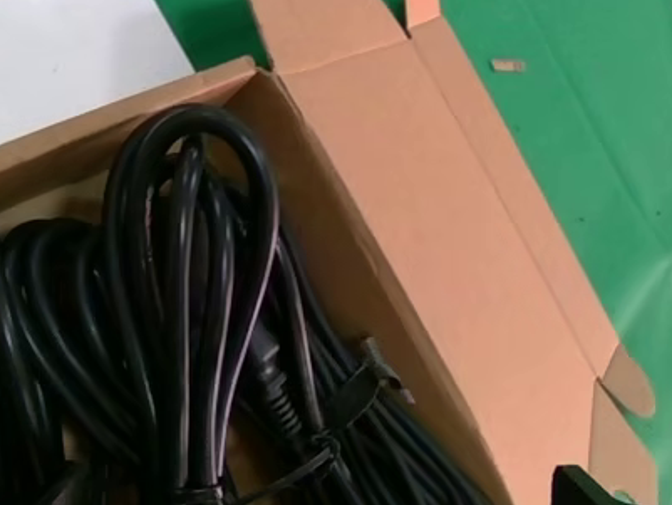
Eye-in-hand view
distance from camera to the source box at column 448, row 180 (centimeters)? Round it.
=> Approximately 35 cm.
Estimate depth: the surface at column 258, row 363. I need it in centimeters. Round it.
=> About 21 cm.
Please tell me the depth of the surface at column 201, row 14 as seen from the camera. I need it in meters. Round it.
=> Looks like 0.28 m.
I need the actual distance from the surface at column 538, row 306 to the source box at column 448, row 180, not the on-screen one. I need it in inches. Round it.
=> Estimated: 4 in.
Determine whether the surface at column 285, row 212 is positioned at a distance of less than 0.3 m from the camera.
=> Yes
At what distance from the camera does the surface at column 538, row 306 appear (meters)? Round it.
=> I'd say 0.38 m.
